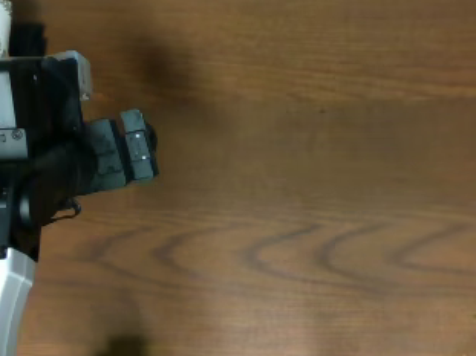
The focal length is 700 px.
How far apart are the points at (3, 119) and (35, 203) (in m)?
0.07
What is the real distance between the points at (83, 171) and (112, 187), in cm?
3.6
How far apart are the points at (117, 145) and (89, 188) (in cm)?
4.9
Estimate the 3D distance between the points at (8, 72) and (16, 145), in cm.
5.3
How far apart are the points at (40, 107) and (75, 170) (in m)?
0.07
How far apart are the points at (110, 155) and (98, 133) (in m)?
0.02
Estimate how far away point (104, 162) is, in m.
0.63
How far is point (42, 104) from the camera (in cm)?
53.9
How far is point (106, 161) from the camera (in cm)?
63.0
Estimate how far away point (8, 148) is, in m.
0.51
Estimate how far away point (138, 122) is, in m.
0.65
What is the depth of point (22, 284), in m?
0.47
